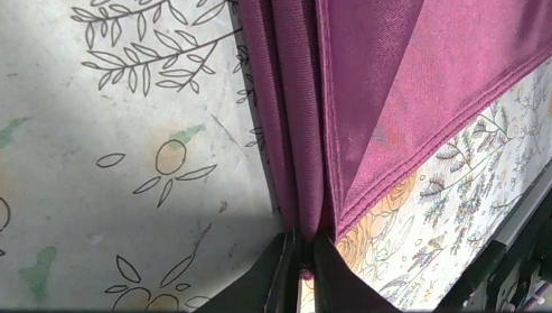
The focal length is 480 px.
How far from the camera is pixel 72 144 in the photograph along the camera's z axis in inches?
3.73

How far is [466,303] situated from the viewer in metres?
0.303

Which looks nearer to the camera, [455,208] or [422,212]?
[422,212]

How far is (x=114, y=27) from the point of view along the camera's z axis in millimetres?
95

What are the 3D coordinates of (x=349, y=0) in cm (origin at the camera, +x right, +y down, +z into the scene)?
(2.2, -4.5, 14.0)

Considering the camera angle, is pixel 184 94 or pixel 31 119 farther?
pixel 184 94

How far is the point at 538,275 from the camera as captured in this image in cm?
39.0

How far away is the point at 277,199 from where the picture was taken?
0.143 metres

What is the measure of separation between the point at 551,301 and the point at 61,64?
1.548 feet

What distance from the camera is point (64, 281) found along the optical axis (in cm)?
10.1

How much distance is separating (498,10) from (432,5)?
0.211ft

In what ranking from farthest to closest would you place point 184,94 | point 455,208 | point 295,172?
point 455,208 > point 295,172 > point 184,94

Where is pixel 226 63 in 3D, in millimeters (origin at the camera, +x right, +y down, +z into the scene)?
(-11, -22, 116)

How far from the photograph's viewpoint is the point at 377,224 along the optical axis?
7.63 inches

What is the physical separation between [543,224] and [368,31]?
1.036ft

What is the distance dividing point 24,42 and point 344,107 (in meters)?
0.092

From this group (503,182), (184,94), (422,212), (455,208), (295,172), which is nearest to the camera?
(184,94)

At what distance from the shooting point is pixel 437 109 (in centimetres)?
20.0

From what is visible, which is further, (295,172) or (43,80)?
(295,172)

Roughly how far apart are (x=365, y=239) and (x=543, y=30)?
6.78 inches

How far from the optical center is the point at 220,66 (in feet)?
0.377

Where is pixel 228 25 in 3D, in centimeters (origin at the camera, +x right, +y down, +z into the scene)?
(-1.1, -3.0, 11.3)

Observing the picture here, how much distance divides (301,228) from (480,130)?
14.7 cm
